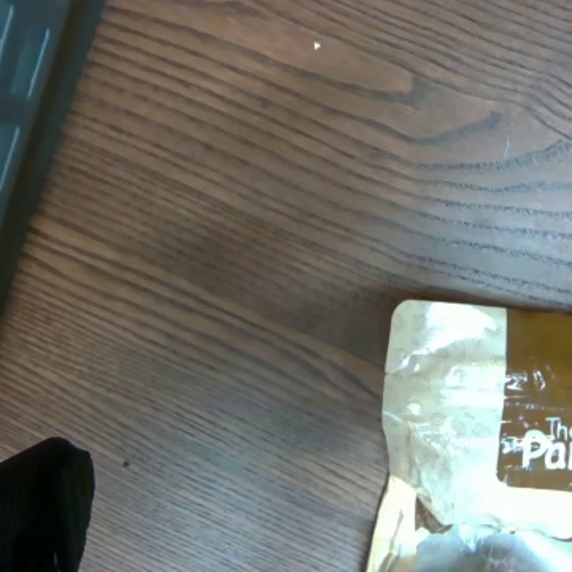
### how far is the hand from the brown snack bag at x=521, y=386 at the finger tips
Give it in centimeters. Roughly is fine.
Close to 12 cm.

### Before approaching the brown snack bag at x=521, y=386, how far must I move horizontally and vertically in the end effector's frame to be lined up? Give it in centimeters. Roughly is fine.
Move the gripper 7 cm to the right and 4 cm down.

